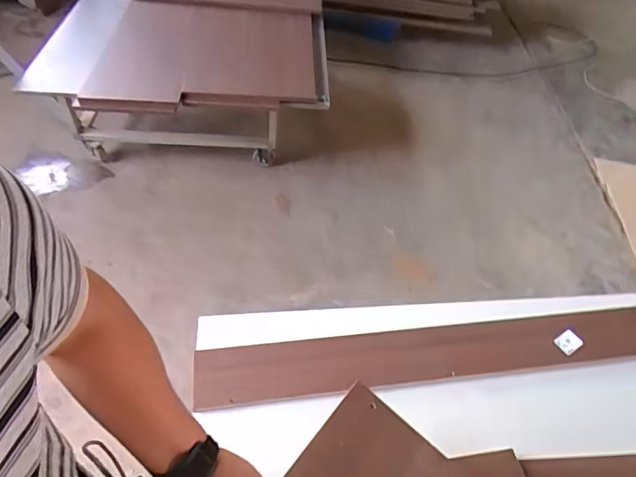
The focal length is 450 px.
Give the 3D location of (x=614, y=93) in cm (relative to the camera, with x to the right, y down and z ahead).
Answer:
(148.1, -72.5, 224.4)

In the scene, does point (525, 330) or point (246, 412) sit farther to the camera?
point (525, 330)

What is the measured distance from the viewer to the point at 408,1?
1.838 meters

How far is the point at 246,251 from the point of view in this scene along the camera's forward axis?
162.8cm

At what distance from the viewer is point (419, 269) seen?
1776mm

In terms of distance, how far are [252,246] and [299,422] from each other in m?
0.826

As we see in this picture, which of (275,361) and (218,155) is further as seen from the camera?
(218,155)

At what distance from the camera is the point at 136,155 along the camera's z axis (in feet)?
5.590

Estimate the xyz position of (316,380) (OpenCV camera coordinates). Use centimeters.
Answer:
(-0.4, 29.7, 94.4)

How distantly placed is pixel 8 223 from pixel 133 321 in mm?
226

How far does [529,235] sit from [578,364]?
34.88 inches

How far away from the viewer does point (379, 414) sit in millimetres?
768

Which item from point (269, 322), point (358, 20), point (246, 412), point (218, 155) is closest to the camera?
point (246, 412)

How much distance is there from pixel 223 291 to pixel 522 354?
3.091ft

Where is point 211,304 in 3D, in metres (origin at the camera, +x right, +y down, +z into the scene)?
(-0.359, 0.220, 1.500)

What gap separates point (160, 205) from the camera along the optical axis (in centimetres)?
171.0

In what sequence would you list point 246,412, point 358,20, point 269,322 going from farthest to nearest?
point 358,20
point 269,322
point 246,412

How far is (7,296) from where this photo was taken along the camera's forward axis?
22.4 centimetres

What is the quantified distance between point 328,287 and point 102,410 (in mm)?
1173

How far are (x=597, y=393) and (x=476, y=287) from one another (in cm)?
59.5

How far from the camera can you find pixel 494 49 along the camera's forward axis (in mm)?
2231

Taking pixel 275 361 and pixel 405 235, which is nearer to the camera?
pixel 275 361

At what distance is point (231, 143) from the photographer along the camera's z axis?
1.672 meters
